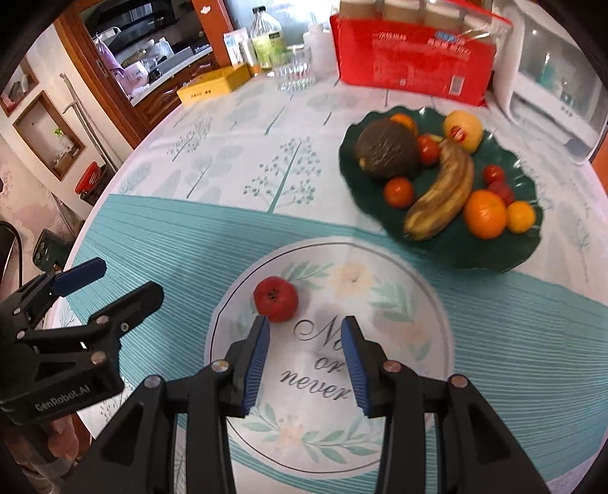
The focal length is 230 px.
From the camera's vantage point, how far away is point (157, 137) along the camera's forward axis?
39.7 centimetres

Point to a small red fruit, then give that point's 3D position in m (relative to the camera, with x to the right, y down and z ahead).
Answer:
[276, 299], at (-0.020, 0.026, 0.161)

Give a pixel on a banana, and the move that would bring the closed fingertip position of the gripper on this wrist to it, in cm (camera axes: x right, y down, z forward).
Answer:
(442,193), offset (11.1, -9.1, 3.0)

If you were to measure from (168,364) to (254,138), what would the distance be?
0.305 metres

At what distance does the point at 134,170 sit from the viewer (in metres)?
0.354

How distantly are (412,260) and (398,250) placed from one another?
0.015 m

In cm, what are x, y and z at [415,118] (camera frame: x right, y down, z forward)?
(14.5, -18.7, 23.7)

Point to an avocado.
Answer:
[385,152]

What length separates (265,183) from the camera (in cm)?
24.9

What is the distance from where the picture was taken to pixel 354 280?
7.26 inches

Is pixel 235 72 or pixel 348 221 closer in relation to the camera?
pixel 348 221

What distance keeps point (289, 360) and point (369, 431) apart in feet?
0.274

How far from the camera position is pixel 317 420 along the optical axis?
0.468 feet

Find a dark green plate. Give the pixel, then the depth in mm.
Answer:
[448, 247], 169 mm

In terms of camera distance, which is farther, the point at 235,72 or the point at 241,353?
the point at 235,72

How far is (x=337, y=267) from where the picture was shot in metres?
0.192

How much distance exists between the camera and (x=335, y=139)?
0.264m

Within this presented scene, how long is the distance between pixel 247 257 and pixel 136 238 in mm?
186

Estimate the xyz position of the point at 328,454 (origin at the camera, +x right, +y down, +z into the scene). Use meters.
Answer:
(0.017, 0.144, 0.129)

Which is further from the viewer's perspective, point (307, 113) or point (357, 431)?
point (307, 113)

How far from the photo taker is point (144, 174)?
0.330 m
